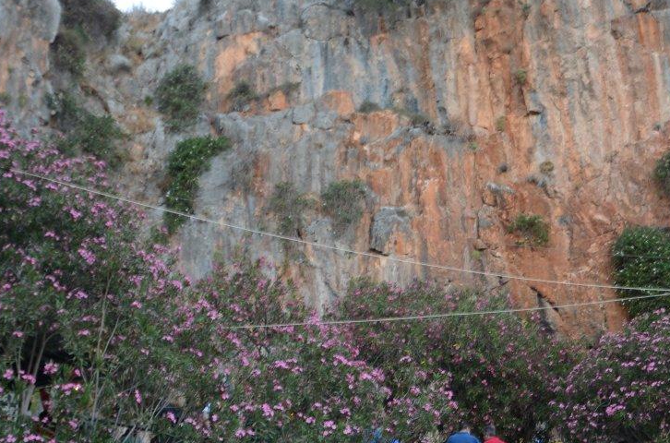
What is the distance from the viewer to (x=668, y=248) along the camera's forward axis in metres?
25.7

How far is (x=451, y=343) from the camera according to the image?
62.7 ft

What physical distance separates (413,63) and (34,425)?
77.5ft

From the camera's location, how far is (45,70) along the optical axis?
24.9 m

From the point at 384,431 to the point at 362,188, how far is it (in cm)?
1608

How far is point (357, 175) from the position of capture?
28362 millimetres

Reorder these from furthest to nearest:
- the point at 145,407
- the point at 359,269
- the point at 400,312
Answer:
the point at 359,269, the point at 400,312, the point at 145,407

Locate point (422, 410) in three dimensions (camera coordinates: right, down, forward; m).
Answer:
(1.24, 2.67, 12.55)

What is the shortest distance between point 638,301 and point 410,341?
956cm

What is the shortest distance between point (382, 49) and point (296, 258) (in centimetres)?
985

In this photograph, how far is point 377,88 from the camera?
3120 cm

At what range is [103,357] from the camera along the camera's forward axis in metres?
11.4

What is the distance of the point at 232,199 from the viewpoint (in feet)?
89.8

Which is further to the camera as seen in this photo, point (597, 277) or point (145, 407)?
point (597, 277)

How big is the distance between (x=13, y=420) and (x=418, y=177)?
776 inches

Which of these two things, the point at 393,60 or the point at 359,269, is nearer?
the point at 359,269

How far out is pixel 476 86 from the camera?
3119cm

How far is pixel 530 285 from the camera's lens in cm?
2673

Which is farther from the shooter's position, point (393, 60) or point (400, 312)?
point (393, 60)

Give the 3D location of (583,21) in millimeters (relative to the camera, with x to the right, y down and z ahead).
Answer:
(8736, -7021, 31018)

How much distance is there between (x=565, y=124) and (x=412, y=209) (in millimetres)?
6279

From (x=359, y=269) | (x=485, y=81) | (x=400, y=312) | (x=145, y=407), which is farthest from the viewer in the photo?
(x=485, y=81)

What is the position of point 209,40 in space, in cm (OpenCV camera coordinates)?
(-443, -647, 3250)
